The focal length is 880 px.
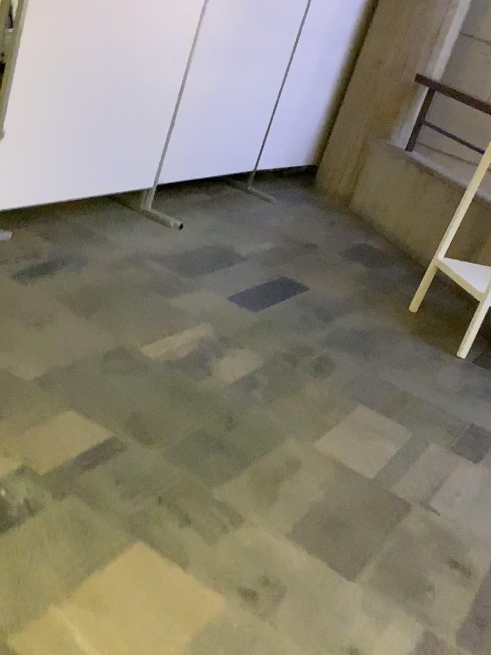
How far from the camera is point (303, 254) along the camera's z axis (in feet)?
15.0

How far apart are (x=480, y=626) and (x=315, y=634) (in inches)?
18.5

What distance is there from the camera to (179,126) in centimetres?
433

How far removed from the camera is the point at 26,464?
2.15 m

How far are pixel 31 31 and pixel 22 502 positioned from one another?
5.82 ft

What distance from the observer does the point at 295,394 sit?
300cm

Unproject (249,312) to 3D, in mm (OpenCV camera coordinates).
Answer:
(16, -63, 3570)

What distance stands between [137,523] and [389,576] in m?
0.64

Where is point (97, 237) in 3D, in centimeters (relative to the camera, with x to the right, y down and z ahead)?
(-65, -39, 379)

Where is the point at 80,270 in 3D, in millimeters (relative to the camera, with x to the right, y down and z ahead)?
(-647, -222, 3400)

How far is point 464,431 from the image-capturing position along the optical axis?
3163mm

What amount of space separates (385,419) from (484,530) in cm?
59

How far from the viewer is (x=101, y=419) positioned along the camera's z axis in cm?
246

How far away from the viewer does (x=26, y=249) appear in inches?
134

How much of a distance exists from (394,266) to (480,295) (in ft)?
3.21

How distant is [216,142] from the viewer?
4.76 m

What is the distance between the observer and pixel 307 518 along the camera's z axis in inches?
91.7
